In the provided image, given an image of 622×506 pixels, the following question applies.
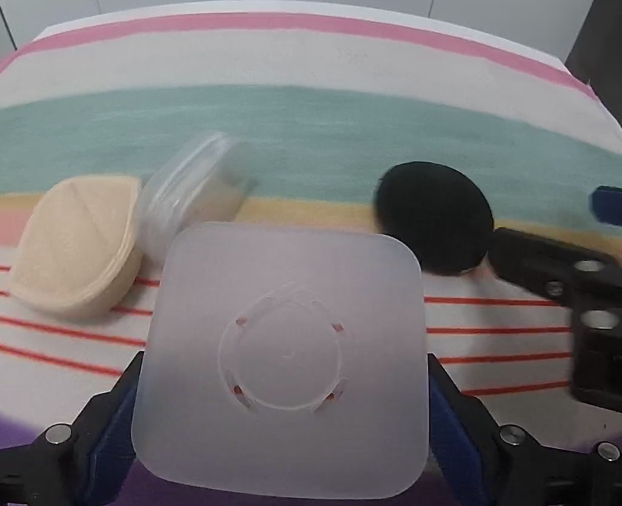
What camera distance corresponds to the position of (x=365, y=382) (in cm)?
9.5

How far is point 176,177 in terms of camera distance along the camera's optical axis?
0.387ft

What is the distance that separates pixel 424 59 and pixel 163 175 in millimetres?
211

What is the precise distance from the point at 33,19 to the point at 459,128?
1351 mm

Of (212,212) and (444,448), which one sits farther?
(212,212)

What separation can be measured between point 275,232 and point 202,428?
0.062 metres

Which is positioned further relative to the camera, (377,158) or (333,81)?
(333,81)

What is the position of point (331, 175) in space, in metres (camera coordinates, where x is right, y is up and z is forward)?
(0.009, 0.035, 0.166)

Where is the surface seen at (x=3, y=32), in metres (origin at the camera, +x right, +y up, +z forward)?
(-1.045, 0.786, 0.783)

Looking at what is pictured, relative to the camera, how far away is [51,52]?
22.5cm

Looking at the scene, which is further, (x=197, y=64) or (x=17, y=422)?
(x=197, y=64)

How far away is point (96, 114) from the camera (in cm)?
18.1

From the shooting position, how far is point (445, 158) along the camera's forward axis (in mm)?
180

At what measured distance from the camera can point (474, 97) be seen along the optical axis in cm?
21.6

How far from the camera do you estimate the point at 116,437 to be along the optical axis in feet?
0.241

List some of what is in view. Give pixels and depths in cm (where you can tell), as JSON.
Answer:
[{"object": "clear round container", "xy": [190, 199]}, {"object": "black round puff", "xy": [435, 218], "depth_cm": 14.3}, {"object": "striped tablecloth", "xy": [287, 124], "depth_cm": 18.2}, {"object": "frosted square plastic box", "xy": [287, 360], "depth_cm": 9.7}]

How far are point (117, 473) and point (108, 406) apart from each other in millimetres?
18

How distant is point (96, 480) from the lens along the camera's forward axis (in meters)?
0.059
